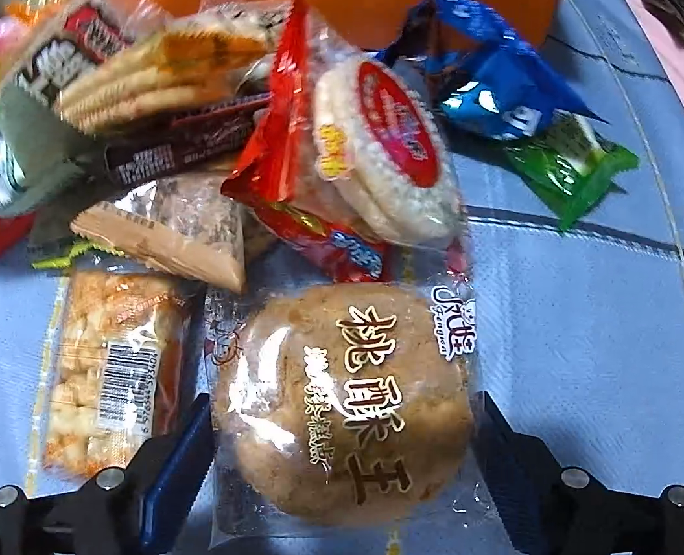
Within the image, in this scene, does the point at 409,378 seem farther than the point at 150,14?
No

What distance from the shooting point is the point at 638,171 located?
0.581ft

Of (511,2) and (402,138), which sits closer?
(402,138)

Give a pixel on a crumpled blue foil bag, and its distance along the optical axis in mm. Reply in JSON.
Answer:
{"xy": [499, 79], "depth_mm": 136}

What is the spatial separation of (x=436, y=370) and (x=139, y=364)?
3.61 inches

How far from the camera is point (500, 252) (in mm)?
156

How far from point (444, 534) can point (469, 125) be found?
160mm

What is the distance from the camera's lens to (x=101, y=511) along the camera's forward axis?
0.189ft

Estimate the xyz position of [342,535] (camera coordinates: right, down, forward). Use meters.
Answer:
(0.000, 0.088, 0.116)

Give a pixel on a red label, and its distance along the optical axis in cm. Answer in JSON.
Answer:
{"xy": [392, 146], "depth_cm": 11.8}

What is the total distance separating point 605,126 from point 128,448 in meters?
0.281

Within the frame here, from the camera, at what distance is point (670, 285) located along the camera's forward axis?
5.91 inches

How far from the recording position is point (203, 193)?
119 mm

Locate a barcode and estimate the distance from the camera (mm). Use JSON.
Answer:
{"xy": [109, 370], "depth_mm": 112}

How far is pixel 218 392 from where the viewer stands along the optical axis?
0.111m

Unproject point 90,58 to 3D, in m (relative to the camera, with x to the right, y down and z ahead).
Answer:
(-0.103, -0.091, 0.122)

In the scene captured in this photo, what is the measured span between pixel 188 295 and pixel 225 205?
0.124 ft

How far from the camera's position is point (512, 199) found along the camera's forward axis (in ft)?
0.546

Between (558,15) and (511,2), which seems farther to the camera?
(558,15)

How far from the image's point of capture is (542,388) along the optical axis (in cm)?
13.4
